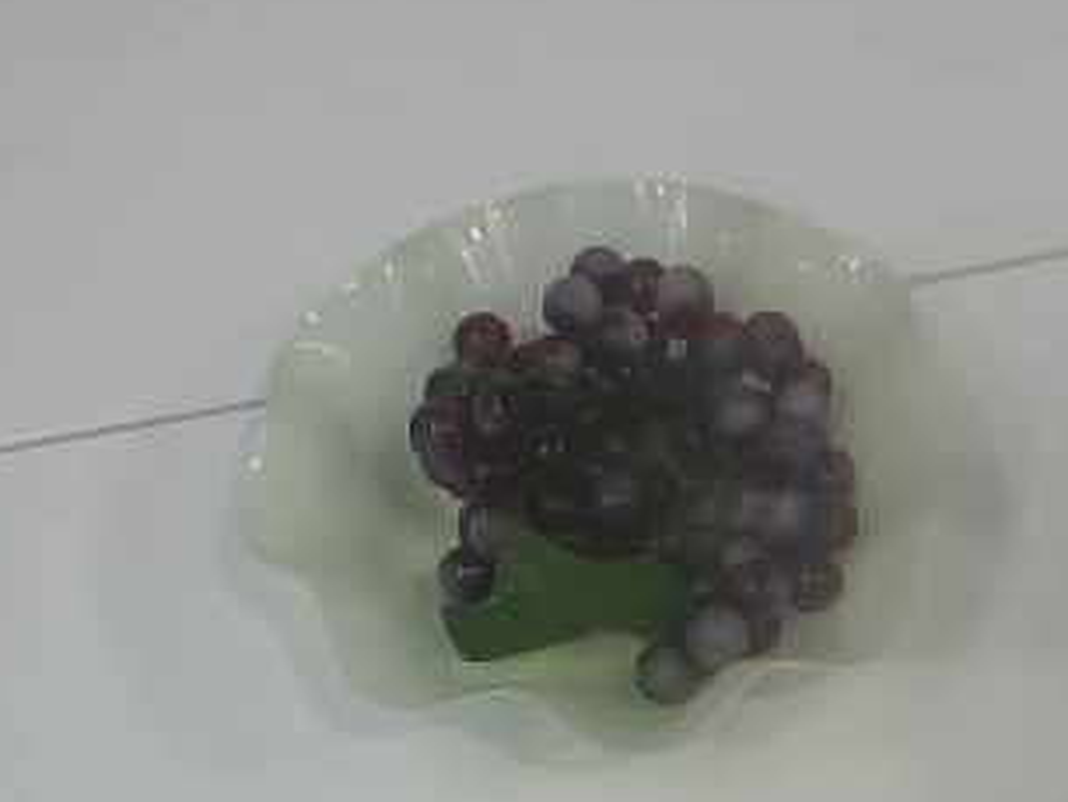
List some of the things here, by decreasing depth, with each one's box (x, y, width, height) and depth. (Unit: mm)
- purple grape bunch: [410, 245, 451, 459]; 547 mm
- pale green bowl: [238, 179, 763, 567]; 532 mm

